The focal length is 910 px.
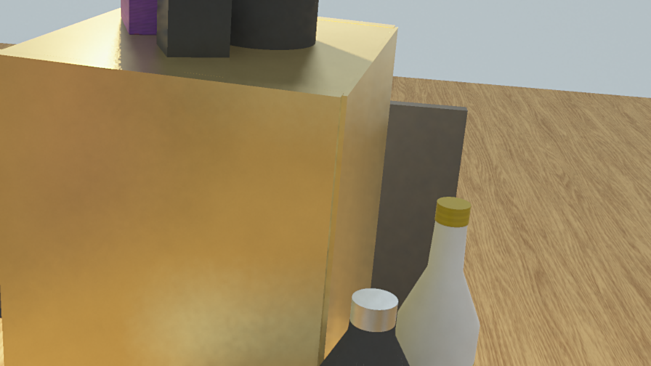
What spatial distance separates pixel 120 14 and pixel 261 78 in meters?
0.244

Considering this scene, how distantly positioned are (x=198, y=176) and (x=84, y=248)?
0.359 ft

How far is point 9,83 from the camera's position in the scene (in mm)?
636

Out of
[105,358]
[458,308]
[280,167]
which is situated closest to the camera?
[280,167]

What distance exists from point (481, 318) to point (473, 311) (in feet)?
5.830

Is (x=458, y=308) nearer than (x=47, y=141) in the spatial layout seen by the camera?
No

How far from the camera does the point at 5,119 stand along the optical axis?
646mm

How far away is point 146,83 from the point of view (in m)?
0.616

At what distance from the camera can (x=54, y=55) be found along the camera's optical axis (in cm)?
64.2

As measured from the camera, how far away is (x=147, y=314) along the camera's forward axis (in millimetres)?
675

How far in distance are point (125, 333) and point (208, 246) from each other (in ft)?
0.338

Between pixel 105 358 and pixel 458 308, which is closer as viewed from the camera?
pixel 105 358

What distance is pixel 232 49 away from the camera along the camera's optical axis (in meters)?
0.708

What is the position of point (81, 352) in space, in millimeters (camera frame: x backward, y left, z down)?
(-698, 187, 130)

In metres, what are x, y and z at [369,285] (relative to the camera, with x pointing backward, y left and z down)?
(-0.937, -0.045, 0.106)

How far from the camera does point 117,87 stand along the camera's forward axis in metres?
0.621

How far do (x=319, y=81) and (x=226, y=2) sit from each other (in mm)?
98

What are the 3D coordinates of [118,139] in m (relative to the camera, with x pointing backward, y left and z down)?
(-0.634, 0.144, -0.030)

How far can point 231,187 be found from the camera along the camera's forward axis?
629 millimetres

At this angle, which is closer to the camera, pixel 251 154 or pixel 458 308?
pixel 251 154

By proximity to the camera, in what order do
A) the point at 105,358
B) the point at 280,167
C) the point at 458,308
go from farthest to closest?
the point at 458,308, the point at 105,358, the point at 280,167

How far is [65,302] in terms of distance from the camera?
686mm

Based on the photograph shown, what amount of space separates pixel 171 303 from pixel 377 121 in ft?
0.817
